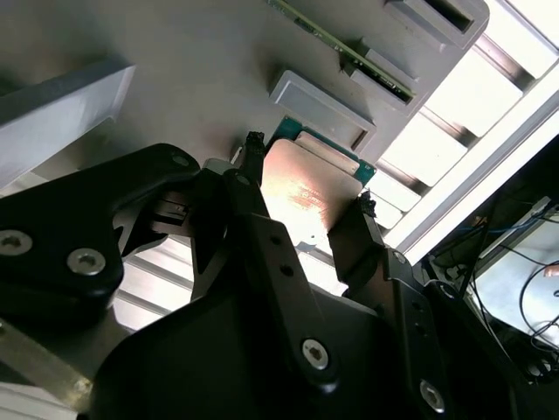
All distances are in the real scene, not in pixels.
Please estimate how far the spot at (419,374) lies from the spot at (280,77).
The vector from the spot at (419,374) to the spot at (280,77) has a length of 146 millimeters.

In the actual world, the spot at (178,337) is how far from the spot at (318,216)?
In the real scene, the spot at (178,337) and the spot at (318,216) are separated by 97 millimeters, point to point.

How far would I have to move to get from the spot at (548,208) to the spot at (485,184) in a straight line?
Measured in 3D, the distance from the spot at (548,208) to the spot at (485,184) is 882 millimeters.

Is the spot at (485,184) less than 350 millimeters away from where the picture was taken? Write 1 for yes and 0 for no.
1

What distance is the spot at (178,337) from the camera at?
The spot at (178,337) appears at a camera distance of 62 millimeters.

